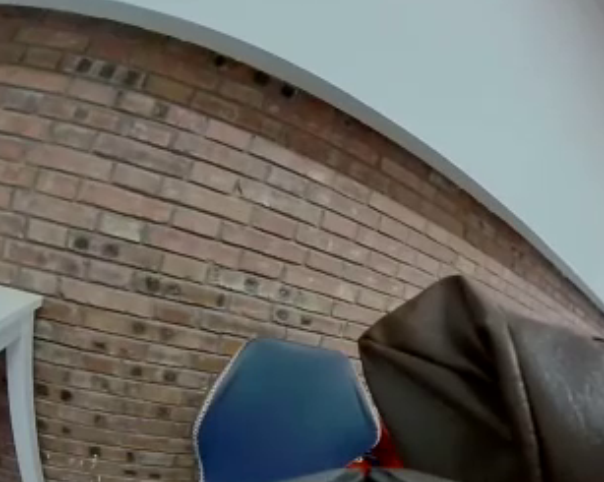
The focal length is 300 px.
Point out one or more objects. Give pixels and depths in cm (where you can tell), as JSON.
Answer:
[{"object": "bag", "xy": [553, 406]}, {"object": "chair", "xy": [280, 416], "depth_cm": 60.4}]

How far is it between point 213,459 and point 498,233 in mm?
1264

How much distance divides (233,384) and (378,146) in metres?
0.77

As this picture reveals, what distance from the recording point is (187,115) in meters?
0.75

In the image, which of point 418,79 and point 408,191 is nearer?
point 418,79

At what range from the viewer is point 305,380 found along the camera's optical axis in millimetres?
653

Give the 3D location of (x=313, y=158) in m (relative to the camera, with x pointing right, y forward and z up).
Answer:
(0.029, 0.841, 0.229)

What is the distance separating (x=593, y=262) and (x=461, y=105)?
3.979 feet

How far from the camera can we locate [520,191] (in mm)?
908

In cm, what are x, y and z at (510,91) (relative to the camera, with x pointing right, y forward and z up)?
(68.3, 87.0, 56.4)

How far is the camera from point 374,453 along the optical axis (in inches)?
32.10

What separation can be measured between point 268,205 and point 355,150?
0.30 metres

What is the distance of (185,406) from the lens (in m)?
0.75

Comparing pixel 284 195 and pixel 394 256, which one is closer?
pixel 284 195

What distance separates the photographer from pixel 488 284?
1070 mm

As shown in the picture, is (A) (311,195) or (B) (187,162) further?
(A) (311,195)

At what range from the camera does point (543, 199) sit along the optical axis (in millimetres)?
957

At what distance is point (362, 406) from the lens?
0.66 meters
